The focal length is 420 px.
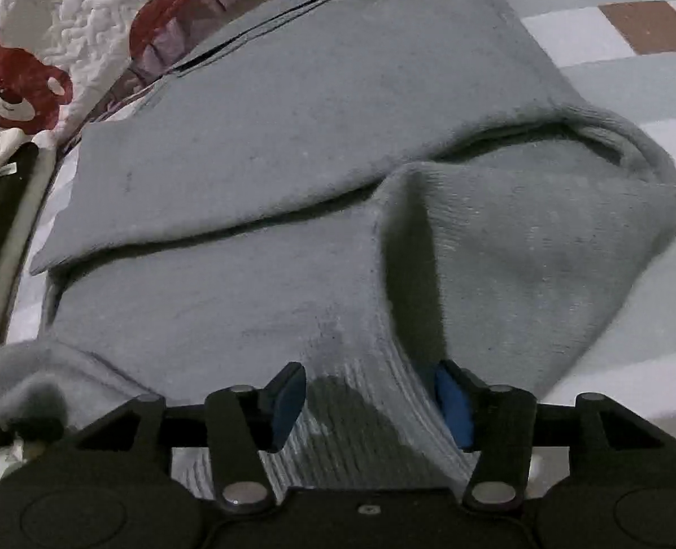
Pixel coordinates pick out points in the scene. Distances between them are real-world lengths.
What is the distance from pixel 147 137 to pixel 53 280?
180mm

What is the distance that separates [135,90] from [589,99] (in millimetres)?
578

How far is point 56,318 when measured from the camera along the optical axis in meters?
0.37

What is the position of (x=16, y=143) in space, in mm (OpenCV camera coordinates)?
(-511, -201, 502)

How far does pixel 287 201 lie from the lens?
251 mm

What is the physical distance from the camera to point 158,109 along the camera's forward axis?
414mm

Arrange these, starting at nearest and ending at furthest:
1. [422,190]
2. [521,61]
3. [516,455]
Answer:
[516,455]
[422,190]
[521,61]

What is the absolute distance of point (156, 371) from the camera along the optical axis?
0.26 metres

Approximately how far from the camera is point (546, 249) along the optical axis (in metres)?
0.16

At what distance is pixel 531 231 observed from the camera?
158mm

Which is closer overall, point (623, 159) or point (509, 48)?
point (623, 159)

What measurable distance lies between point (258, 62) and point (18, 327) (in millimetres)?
449

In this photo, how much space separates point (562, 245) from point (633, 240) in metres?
0.04

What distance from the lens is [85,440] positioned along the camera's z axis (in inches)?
2.75

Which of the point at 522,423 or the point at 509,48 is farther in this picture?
the point at 509,48

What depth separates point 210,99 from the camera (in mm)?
367

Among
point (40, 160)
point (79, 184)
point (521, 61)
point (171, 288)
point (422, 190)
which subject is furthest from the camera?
point (40, 160)

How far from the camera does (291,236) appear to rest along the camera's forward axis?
25.3cm

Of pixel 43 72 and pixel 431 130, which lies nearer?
pixel 431 130

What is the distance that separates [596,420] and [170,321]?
26.4cm

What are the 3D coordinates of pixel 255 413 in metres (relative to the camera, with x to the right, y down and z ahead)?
(-0.019, 0.032, 0.094)

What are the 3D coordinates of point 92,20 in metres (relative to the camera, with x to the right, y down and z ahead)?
(-0.333, -0.332, 0.418)

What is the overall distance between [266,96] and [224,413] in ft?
0.97
